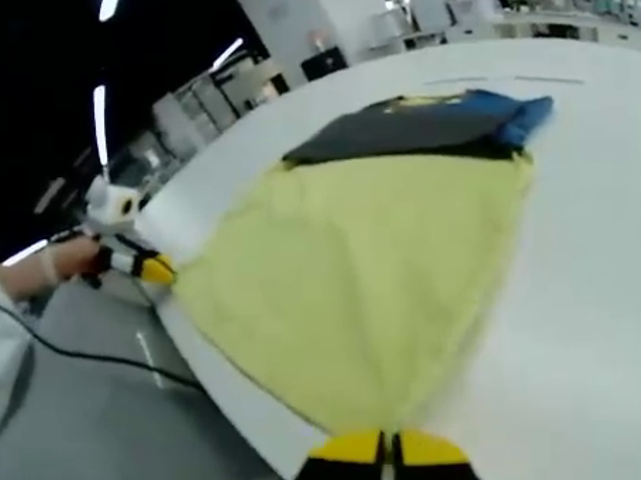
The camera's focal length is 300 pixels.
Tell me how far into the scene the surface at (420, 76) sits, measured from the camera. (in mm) 558
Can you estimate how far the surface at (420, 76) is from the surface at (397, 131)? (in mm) 345
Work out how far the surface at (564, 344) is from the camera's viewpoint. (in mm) 95
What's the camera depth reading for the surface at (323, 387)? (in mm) 147
